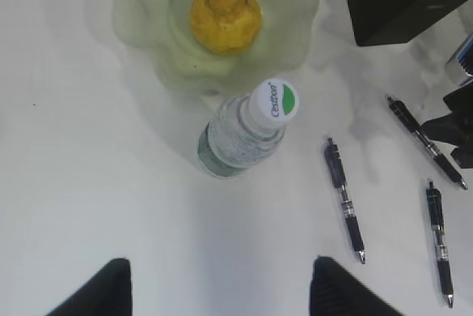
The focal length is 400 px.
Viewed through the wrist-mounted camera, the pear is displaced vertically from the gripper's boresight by 8 cm up.
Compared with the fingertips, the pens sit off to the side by 14 cm right.
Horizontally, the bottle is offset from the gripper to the right.
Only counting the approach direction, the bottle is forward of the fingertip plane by 19 cm.
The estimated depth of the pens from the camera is 46 cm.
